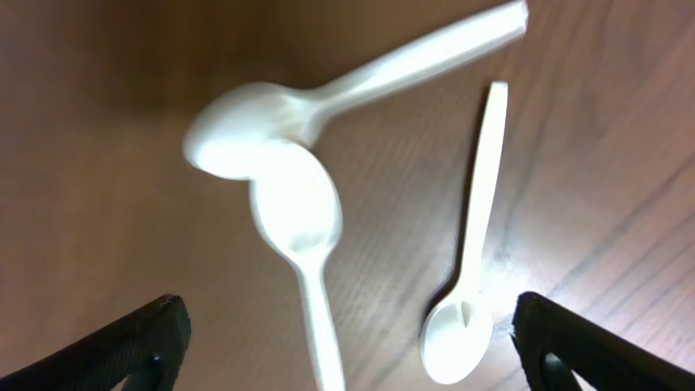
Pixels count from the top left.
1. To line the hand up with the white spoon at column 457, row 329, how far left or right, and how far up or down?
Jog 2.5 inches right and 3.1 inches down.
2. How far does the camera sit from the white spoon at column 457, row 329?
Depth: 7.6 inches.
